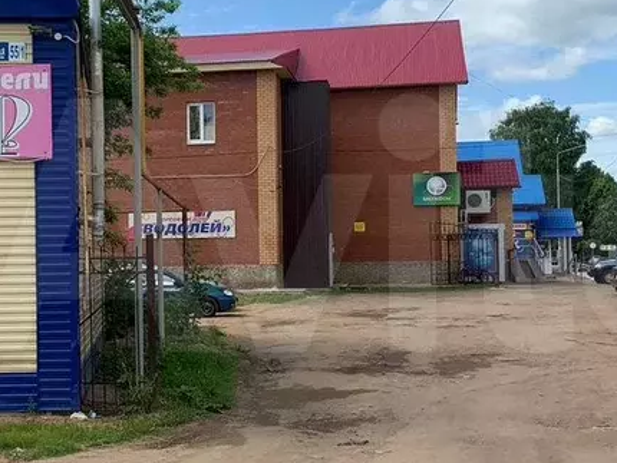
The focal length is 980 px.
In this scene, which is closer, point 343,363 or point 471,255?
point 343,363

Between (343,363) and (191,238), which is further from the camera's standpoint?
(191,238)

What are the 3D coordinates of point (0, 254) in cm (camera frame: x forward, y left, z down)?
(989, 319, 24)

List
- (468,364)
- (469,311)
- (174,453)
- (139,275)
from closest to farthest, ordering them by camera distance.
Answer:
(174,453) → (139,275) → (468,364) → (469,311)

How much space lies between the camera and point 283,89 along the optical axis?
3623 cm

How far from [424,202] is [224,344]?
21886 millimetres

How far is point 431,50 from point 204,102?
9.84 m

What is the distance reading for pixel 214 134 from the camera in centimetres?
3500

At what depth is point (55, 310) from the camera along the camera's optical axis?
9.97 m

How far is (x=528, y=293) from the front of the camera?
35.0 meters

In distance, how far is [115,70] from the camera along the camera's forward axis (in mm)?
16214

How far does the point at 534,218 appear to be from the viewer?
67054 mm

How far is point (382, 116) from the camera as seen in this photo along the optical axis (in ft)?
128

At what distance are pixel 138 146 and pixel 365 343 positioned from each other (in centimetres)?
828

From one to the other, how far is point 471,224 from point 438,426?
36.5 metres

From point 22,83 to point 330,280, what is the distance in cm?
2708

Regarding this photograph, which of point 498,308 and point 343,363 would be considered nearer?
point 343,363

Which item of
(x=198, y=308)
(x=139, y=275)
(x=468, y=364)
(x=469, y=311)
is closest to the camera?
(x=139, y=275)

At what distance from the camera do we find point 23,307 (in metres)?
9.94

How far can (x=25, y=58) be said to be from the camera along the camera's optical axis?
9.95 metres

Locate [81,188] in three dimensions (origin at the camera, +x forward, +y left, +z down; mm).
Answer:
(11178, 2639, -501)

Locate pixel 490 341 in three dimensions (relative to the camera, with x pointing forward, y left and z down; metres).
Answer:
(18.47, -3.30, 2.03)

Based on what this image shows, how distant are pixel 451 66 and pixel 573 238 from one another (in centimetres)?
3615
